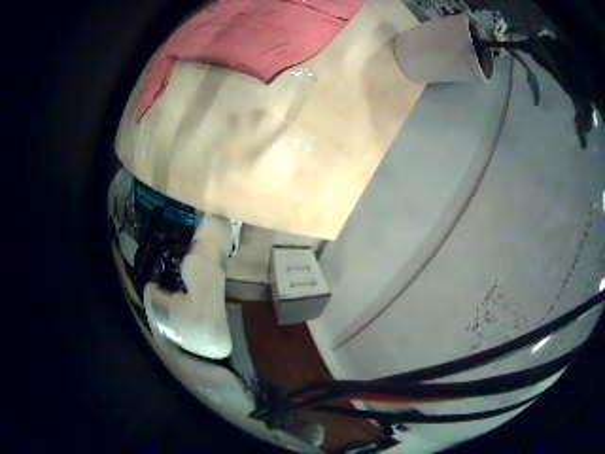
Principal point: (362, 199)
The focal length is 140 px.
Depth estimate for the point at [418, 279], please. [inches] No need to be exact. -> Its depth is about 25 in.
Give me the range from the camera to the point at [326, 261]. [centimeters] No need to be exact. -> I'd estimate 120 cm.
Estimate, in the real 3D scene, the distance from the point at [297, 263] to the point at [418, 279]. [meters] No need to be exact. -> Close to 0.95 m.
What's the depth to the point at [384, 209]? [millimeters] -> I'd say 901 mm.
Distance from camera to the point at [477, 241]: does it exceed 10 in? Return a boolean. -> true
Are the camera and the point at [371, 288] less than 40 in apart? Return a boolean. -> true
